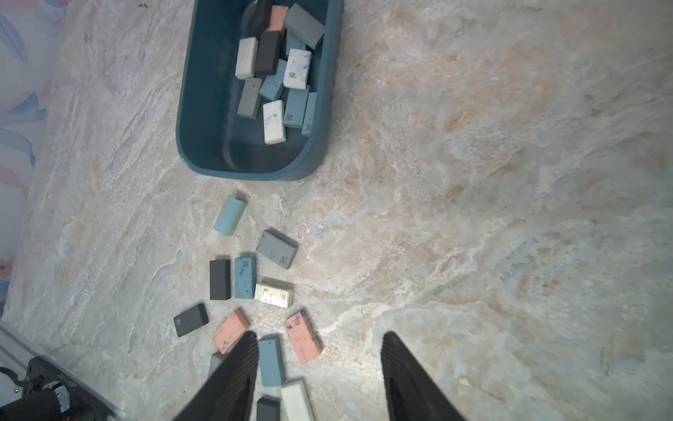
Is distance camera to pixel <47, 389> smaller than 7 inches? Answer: No
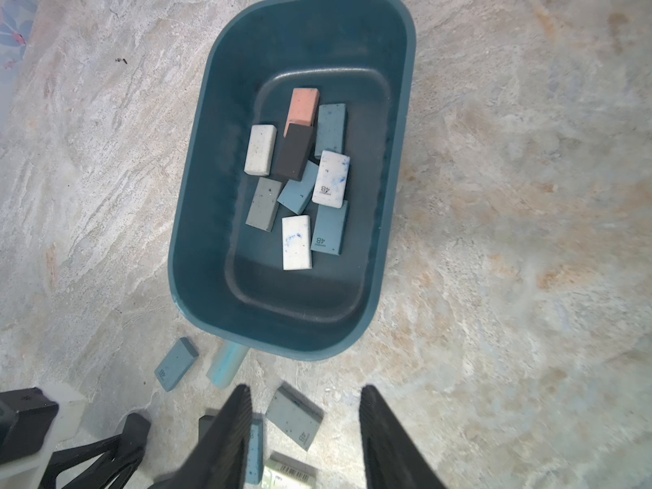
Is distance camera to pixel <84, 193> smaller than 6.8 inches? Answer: No
